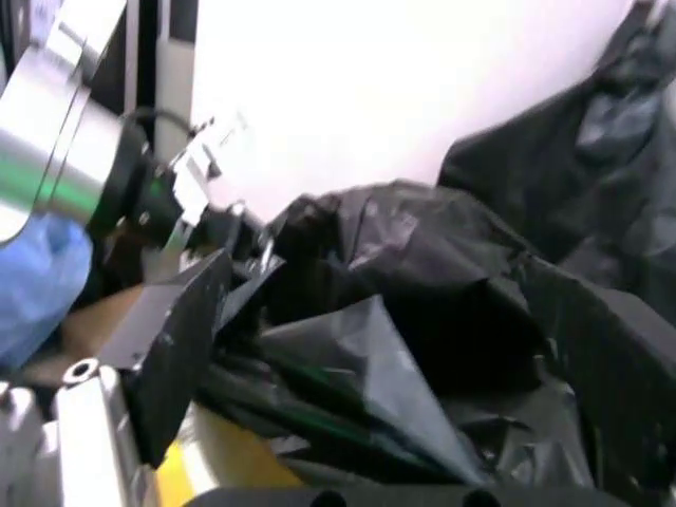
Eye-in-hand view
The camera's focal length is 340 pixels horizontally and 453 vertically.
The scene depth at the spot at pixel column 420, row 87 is 19.6 inches.
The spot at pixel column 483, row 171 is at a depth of 16.2 inches.
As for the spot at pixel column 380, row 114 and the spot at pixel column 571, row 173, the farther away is the spot at pixel column 380, row 114.
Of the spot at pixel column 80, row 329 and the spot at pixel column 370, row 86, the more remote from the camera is the spot at pixel column 80, row 329.
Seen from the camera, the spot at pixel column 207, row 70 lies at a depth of 29.5 inches.
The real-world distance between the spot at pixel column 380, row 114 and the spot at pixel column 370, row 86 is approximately 1.5 inches.
